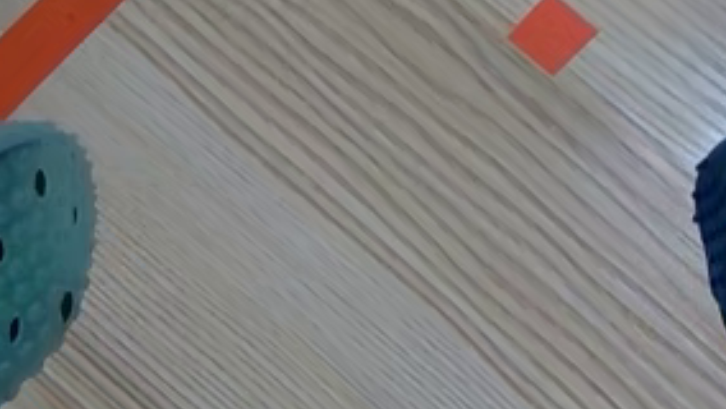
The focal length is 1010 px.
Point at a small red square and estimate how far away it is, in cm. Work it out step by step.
Pixel: (556, 31)
Edge pixels: (529, 58), (572, 11)
Apparent size = √((572 - 529)² + (58 - 11)²) = 64 px
True size ≈ 2.0 cm
Distance = focal length × true size / apparent size = 1010 × 2.0 / 64 = 31.6 cm
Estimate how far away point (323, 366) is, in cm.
28.6
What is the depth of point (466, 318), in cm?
29.1
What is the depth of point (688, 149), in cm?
30.5
